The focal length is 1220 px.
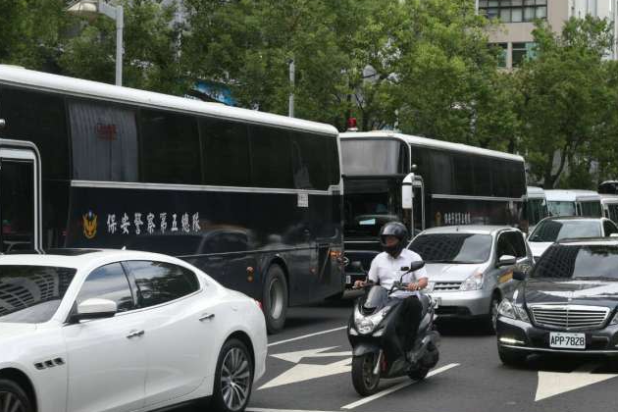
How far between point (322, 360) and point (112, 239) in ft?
9.55

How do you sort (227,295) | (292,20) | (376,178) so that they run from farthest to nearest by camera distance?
1. (292,20)
2. (376,178)
3. (227,295)

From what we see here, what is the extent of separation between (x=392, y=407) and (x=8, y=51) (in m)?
10.2

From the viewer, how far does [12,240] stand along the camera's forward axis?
12459 millimetres

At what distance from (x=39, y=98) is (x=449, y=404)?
560 cm

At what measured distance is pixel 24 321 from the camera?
27.2ft

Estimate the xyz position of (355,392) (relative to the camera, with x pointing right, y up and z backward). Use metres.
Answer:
(0.45, -1.81, -11.85)

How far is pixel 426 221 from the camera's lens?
26.6 m

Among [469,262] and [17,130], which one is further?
[469,262]

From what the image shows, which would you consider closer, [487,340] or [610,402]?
[610,402]

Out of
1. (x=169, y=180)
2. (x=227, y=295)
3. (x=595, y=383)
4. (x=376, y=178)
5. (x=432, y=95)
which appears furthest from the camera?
(x=432, y=95)

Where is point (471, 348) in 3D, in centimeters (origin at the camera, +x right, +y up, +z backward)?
(214, -189, -1612)

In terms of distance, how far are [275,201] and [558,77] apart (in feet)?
120

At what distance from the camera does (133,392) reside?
893 cm

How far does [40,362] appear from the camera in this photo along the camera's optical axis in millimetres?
7936

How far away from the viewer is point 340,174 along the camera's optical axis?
74.1 feet

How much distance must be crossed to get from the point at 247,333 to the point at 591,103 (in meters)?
45.7

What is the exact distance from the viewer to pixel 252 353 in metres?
10.6

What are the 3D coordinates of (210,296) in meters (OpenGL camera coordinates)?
(-0.81, -0.75, -10.11)

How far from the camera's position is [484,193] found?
31829mm

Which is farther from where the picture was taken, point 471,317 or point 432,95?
point 432,95

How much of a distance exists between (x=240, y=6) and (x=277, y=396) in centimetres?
1913

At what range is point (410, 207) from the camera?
2404 cm
